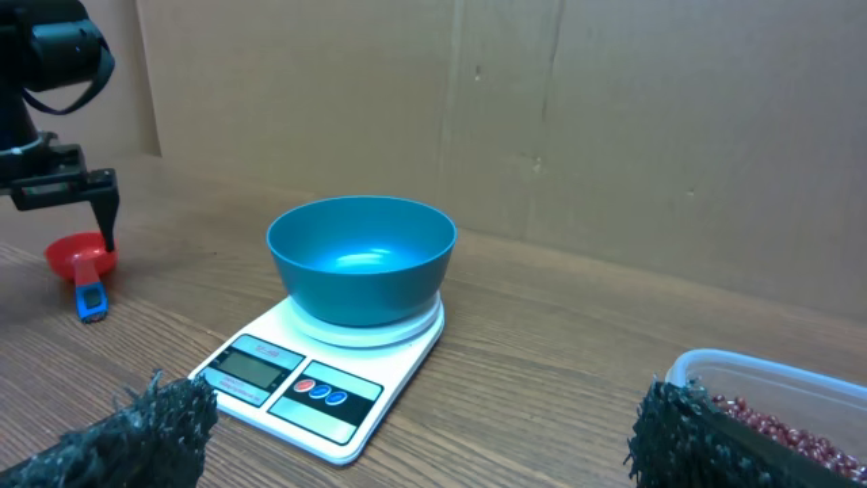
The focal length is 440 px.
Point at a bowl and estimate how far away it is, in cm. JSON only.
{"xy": [359, 246], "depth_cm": 47.0}
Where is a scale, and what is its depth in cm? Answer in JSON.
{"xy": [308, 377], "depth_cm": 33.7}
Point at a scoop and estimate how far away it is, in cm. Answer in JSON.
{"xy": [79, 259], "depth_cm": 46.6}
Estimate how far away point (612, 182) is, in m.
0.565
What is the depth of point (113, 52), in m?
0.858
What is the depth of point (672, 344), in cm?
43.3
